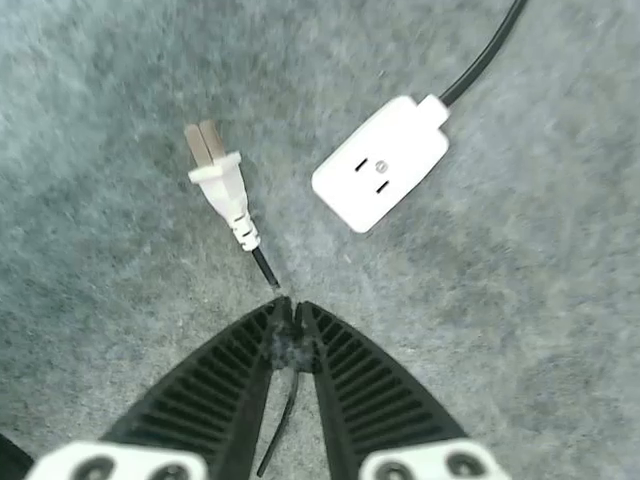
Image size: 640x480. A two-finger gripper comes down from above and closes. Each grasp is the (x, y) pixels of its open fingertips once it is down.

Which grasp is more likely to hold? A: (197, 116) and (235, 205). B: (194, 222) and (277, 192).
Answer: B

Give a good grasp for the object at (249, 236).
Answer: [[181, 210], [277, 177]]

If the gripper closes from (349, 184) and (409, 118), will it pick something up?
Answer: No

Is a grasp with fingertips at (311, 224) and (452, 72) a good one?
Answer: Yes

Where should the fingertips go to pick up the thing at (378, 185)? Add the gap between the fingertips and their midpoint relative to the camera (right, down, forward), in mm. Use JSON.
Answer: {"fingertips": [[337, 106], [424, 199]], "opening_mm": 52, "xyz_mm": [21, -35, 183]}

